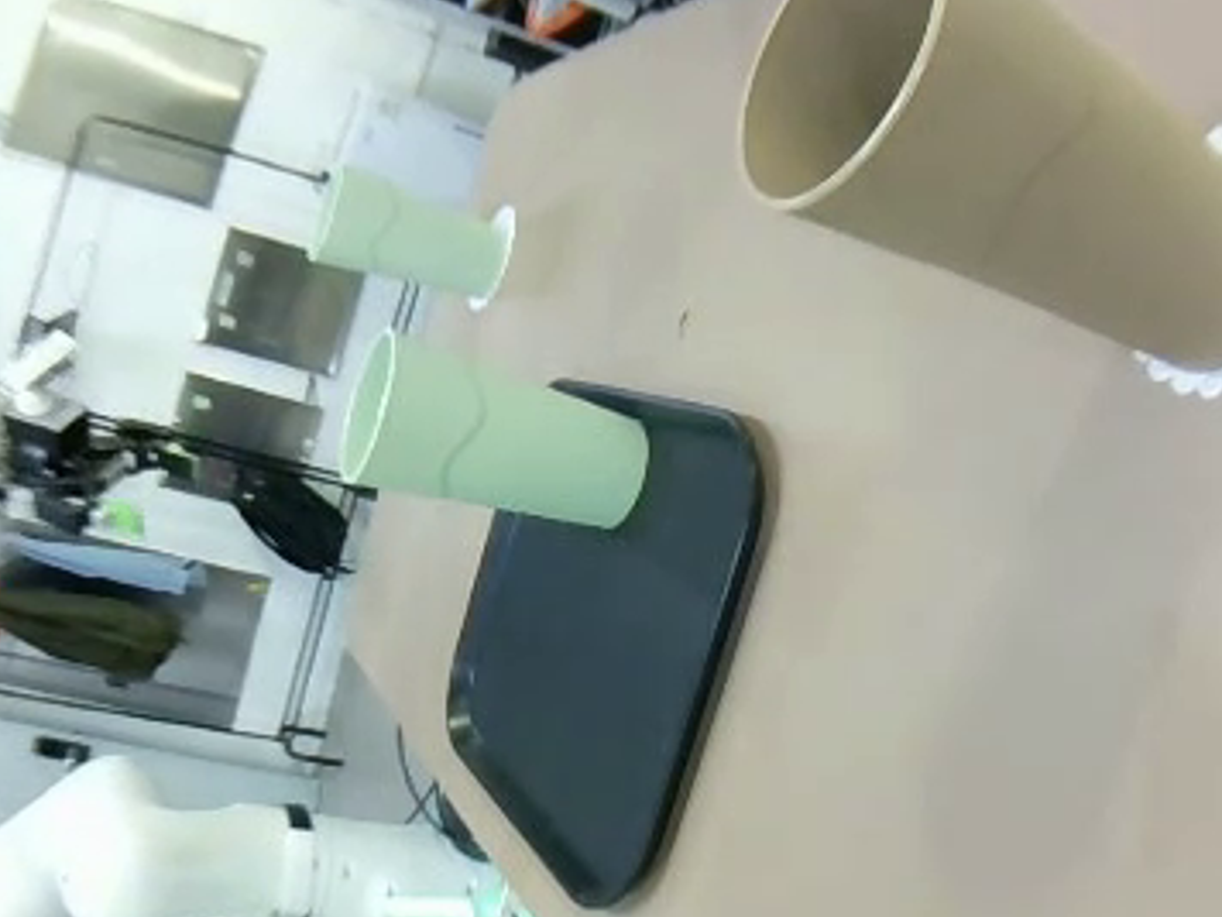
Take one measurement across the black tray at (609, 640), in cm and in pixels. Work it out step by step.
Actual size ≈ 26.5 cm
Edges: (533, 848), (669, 401)
Size in pixels = √((669 - 533)² + (848 - 401)²) = 467 px
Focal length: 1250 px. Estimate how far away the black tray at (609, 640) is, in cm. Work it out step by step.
Distance = focal length × actual size / size in pixels = 1250 × 26.5 / 467 = 70.9 cm
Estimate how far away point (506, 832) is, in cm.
76.1
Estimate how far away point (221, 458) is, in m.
4.16
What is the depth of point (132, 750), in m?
4.27
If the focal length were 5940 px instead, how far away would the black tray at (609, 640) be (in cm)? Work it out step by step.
Distance = focal length × actual size / size in pixels = 5940 × 26.5 / 467 = 337.1 cm
